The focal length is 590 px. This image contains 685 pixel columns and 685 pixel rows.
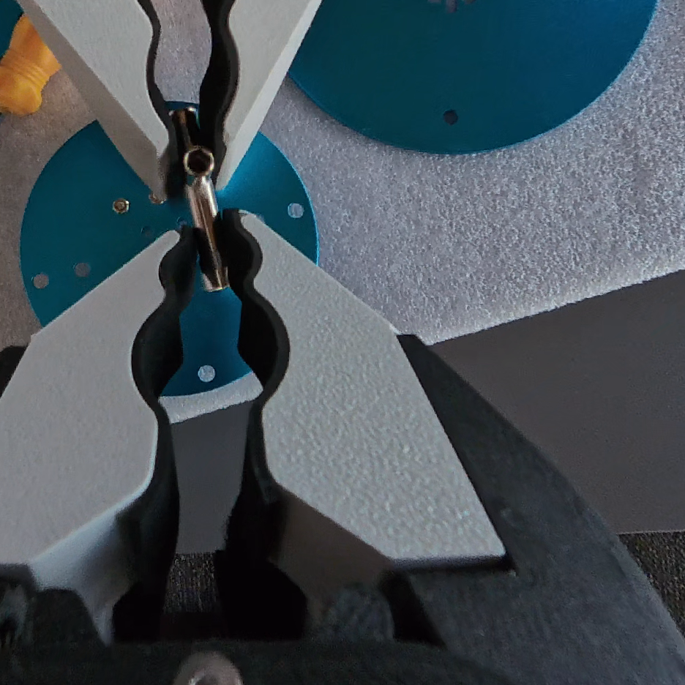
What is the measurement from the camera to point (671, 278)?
0.196 meters

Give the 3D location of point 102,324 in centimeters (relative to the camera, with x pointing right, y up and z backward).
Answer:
(-4.1, 0.3, -9.3)

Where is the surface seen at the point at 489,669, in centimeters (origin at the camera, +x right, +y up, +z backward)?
(1.1, -2.8, -5.9)

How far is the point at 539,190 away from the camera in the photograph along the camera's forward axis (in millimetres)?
185

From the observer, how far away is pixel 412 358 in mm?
97

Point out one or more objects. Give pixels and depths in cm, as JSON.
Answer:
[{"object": "small disc", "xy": [92, 246], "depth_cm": 14.6}, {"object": "yellow-handled screwdriver", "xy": [1, 102], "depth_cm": 14.1}, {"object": "white foam sheet", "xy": [541, 186], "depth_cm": 18.5}, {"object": "tiny brass fitting", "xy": [120, 205], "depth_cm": 14.6}, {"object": "large disc", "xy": [525, 49], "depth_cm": 17.9}]

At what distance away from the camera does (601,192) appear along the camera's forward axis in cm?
18.8

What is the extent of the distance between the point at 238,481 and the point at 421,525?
0.112m

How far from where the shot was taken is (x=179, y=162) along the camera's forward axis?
0.133 metres

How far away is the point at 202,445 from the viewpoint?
174 millimetres

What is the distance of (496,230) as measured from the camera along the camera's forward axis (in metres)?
0.183

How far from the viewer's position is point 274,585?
0.607ft
